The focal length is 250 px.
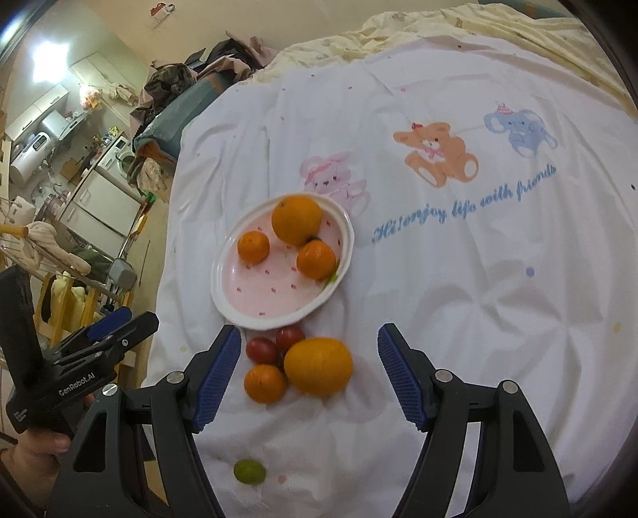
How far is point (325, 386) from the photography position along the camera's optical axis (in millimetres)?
188

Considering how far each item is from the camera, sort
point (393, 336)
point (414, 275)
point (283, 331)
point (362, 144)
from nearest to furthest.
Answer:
point (393, 336), point (414, 275), point (283, 331), point (362, 144)

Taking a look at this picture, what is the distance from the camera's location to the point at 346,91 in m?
0.44

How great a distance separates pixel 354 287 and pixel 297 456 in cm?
18.4

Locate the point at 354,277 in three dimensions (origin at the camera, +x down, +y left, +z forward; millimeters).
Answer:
(13, -48, 261)

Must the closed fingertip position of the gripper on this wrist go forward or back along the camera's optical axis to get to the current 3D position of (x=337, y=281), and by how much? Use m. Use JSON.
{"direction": "forward", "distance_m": 0.118}

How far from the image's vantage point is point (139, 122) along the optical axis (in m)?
0.63

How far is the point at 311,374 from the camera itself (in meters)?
0.19

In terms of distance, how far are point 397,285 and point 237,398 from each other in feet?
0.71

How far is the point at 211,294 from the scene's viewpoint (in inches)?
13.02

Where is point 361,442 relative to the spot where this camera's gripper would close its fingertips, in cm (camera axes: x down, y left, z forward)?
(11.5, -4.3, 3.8)

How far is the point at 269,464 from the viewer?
0.19 metres

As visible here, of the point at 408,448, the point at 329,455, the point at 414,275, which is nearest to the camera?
the point at 408,448

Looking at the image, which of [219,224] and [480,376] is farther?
[219,224]

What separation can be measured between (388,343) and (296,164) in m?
0.37

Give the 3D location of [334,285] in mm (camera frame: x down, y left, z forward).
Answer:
(21, -25, 246)

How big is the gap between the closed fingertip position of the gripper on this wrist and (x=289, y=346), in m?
0.12

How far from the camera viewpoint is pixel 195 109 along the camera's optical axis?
0.57m

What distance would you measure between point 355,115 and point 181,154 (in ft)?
1.33

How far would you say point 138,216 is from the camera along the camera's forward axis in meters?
2.15

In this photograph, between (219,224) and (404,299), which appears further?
(219,224)

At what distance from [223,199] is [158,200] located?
7.365 ft

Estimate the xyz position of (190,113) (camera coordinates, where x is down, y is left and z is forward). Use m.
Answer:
(-0.434, 0.340, 0.543)

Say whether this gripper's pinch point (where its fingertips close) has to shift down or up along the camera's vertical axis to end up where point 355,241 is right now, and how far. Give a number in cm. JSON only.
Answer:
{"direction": "up", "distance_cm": 6.5}

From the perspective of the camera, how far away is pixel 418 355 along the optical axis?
8.8cm

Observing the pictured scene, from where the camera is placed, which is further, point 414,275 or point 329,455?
point 414,275

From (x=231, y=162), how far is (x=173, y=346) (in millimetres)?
383
